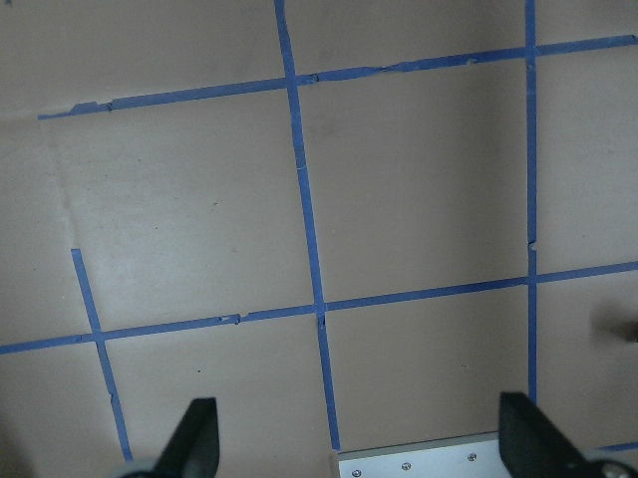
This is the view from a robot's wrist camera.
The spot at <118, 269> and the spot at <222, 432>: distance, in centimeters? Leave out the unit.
22.6
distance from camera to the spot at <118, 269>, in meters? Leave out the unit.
0.492
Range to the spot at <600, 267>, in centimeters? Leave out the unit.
51.3
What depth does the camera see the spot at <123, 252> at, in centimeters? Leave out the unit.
48.7
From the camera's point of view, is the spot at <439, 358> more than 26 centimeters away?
yes
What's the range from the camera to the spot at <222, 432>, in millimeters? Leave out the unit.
545
